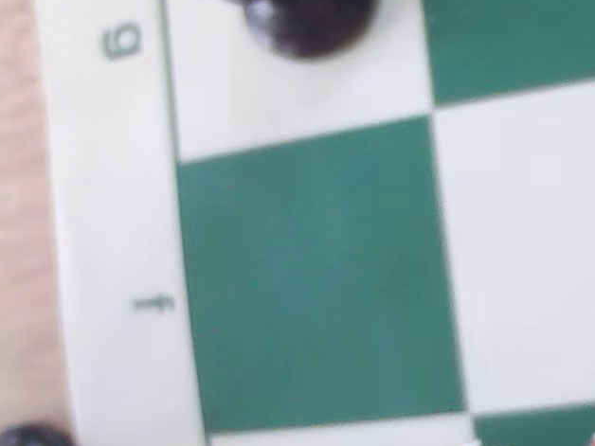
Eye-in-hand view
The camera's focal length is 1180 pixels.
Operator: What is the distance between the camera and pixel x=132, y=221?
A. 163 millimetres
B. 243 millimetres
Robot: A. 163 millimetres
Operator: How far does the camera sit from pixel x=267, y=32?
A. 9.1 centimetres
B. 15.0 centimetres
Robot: B. 15.0 centimetres
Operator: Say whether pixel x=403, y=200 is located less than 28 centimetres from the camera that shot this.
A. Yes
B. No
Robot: A. Yes
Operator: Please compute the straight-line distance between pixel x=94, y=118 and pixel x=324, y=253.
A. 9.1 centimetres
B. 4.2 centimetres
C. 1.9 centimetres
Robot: B. 4.2 centimetres
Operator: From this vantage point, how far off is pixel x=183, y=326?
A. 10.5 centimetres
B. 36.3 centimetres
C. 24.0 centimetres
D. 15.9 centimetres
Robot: D. 15.9 centimetres
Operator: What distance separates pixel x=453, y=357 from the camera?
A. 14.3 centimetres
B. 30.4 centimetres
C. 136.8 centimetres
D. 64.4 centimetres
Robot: A. 14.3 centimetres
